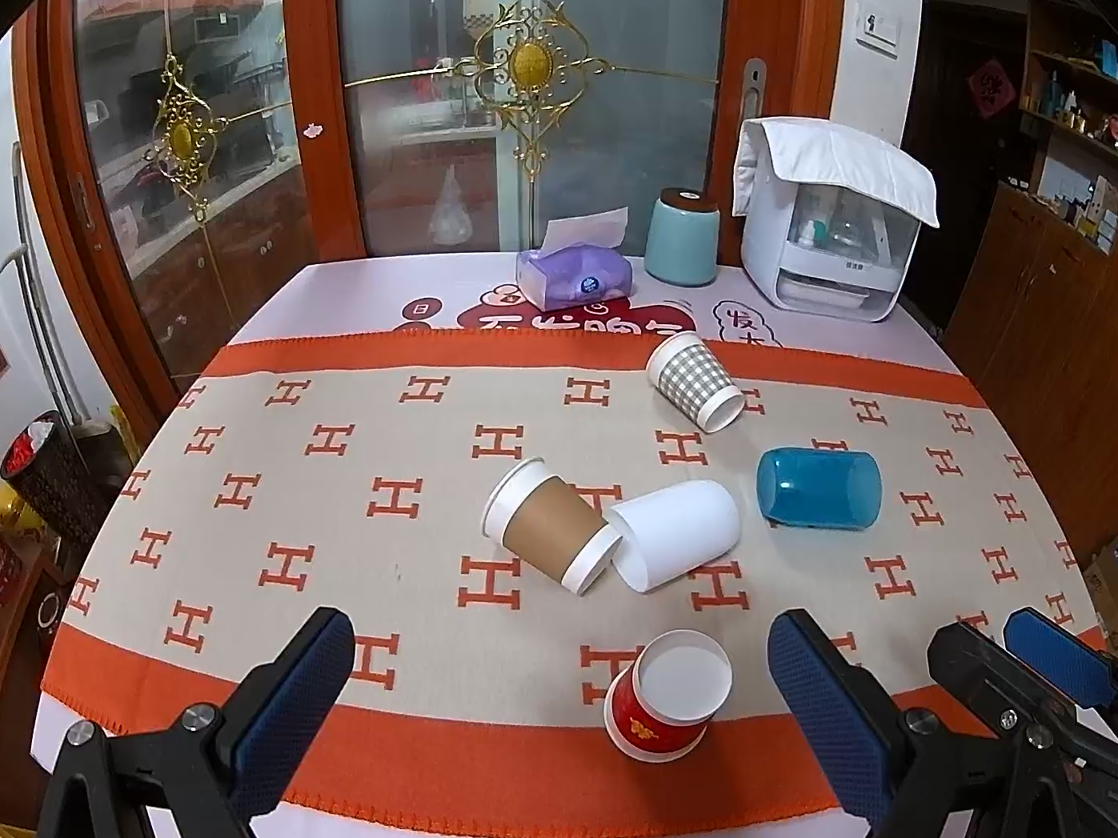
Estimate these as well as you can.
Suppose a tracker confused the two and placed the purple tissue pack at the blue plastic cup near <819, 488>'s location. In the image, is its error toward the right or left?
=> right
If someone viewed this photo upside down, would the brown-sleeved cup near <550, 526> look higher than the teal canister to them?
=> yes
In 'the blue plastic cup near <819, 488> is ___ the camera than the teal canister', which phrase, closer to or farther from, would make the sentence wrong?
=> farther from
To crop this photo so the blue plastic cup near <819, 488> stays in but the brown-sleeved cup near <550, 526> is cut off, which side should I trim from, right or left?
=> left
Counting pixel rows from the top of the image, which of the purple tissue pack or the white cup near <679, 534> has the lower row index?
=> the purple tissue pack
